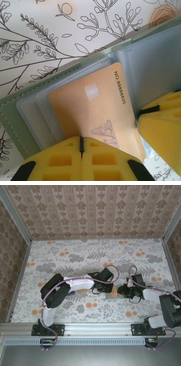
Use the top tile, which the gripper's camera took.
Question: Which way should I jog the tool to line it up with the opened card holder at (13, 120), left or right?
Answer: Left

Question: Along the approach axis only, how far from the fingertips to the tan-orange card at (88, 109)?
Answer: 14 millimetres

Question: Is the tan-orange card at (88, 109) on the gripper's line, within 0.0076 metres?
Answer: No

